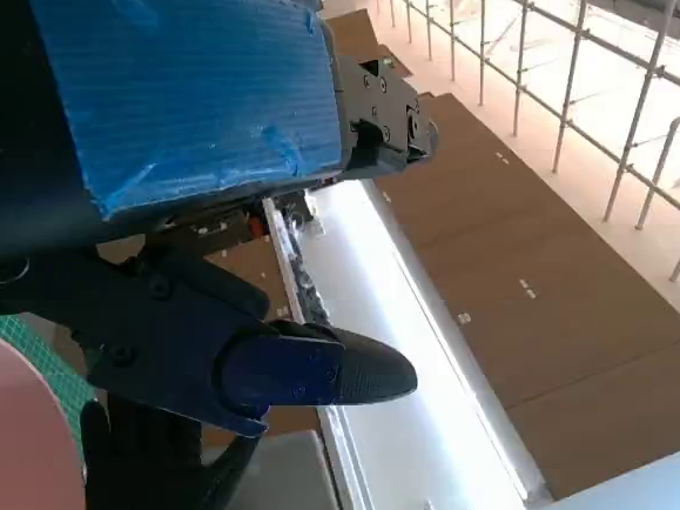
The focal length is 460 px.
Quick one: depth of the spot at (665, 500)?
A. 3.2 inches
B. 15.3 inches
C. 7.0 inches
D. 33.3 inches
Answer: D. 33.3 inches
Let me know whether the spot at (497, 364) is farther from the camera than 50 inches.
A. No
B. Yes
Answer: B. Yes
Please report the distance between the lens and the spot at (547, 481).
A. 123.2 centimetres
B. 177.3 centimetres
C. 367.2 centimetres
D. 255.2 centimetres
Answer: B. 177.3 centimetres
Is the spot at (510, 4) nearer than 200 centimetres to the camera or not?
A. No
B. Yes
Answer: A. No
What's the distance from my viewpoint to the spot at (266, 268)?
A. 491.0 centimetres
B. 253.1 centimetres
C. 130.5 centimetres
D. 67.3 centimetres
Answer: B. 253.1 centimetres
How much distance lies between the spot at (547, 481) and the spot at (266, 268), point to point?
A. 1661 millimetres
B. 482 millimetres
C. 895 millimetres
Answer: A. 1661 millimetres
